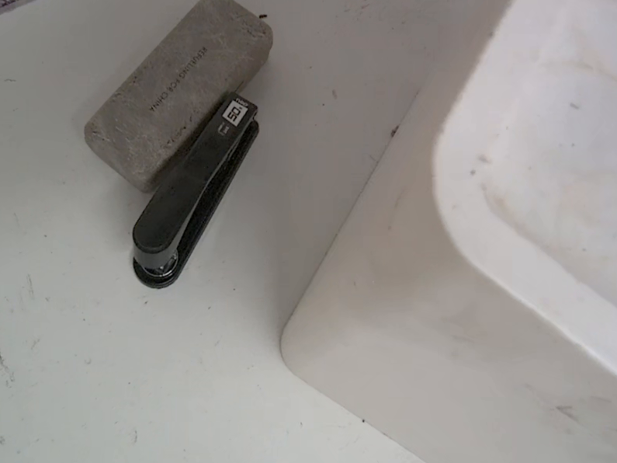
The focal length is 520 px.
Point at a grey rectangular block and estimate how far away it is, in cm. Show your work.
Location: (209, 53)
Endpoints: (111, 166), (248, 11)
Apparent size = sqrt((248 - 111)^2 + (166 - 11)^2) = 207 px
Actual size ≈ 16.2 cm
Distance = focal length * actual size / apparent size = 520 * 16.2 / 207 = 40.7 cm
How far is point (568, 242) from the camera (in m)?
0.127
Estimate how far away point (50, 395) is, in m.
0.375
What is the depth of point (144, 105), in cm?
39.6
